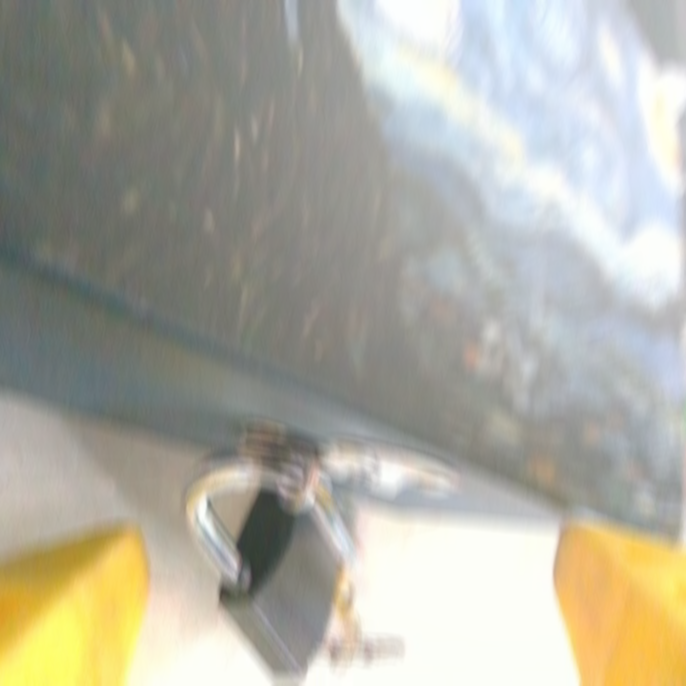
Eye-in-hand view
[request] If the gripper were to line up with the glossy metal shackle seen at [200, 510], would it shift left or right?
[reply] left
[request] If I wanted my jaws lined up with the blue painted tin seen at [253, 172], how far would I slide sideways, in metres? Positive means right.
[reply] -0.009
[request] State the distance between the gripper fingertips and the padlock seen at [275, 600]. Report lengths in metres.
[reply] 0.024
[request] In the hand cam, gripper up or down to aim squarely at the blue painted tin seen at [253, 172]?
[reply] up
